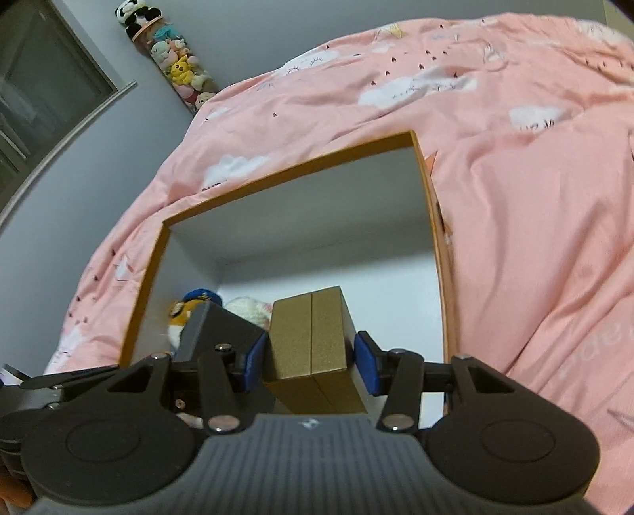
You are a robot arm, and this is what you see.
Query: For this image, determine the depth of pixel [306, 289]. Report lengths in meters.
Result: That's 0.302 m.
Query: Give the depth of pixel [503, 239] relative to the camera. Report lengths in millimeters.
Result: It's 206 mm away.
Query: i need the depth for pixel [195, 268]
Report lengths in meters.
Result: It's about 0.343 m away.
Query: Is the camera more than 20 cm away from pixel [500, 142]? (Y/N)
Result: Y
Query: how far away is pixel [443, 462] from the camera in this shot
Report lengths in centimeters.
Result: Looks like 4.3 cm.
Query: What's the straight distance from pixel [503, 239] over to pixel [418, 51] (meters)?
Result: Estimated: 0.529 m.
